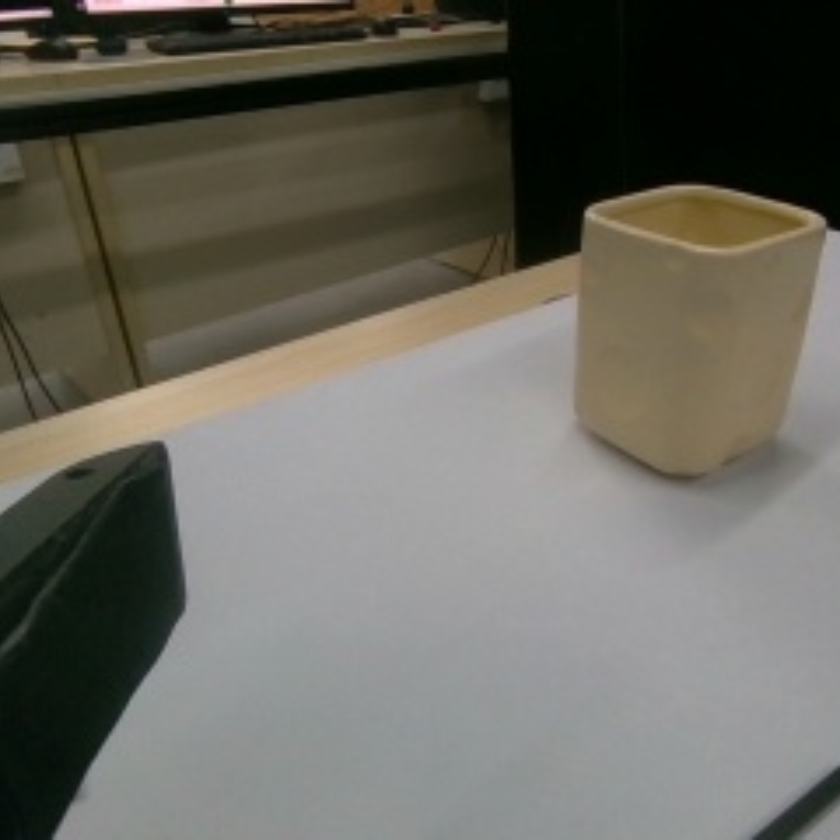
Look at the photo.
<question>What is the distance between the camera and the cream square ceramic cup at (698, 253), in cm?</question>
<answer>28.3 cm.</answer>
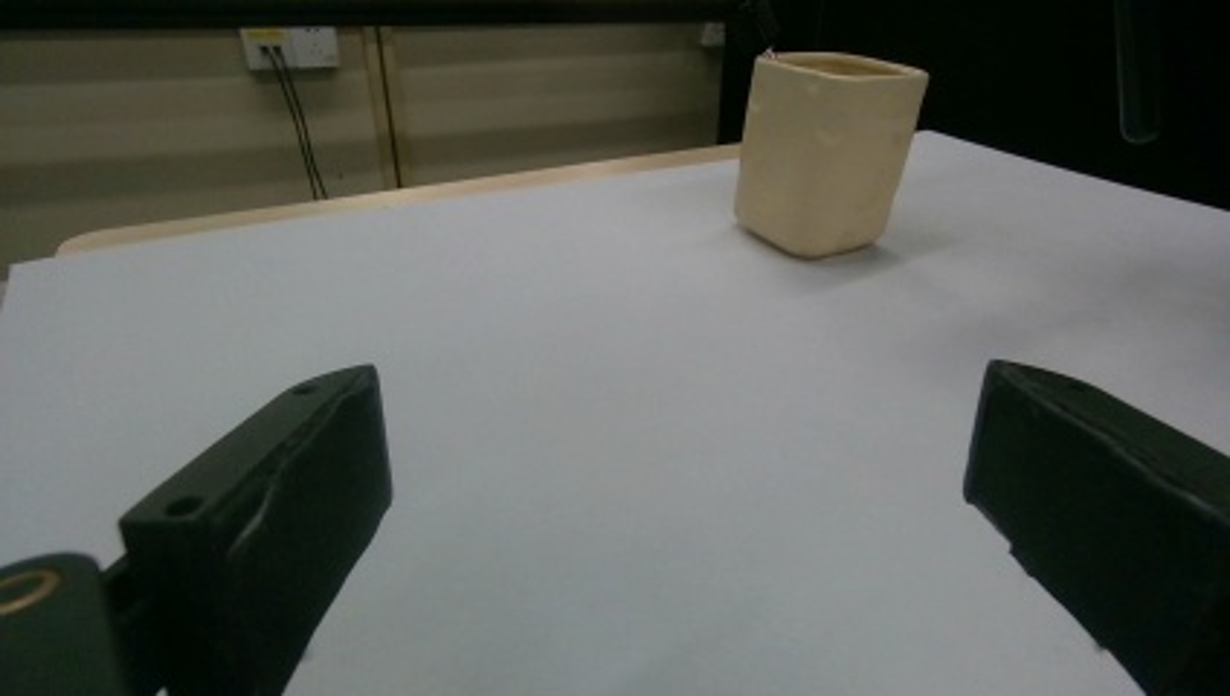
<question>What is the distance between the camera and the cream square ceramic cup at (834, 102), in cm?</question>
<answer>33.9 cm.</answer>
